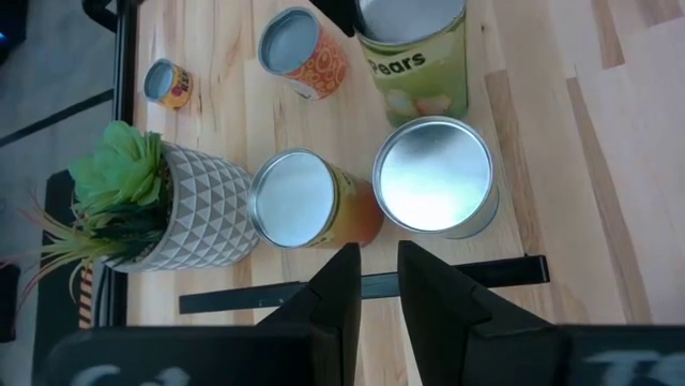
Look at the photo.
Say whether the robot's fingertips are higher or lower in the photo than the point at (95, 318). Higher.
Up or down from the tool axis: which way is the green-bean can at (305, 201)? Down.
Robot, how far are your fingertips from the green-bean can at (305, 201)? Approximately 12.8 cm.
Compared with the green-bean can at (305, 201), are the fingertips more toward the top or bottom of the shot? Bottom.
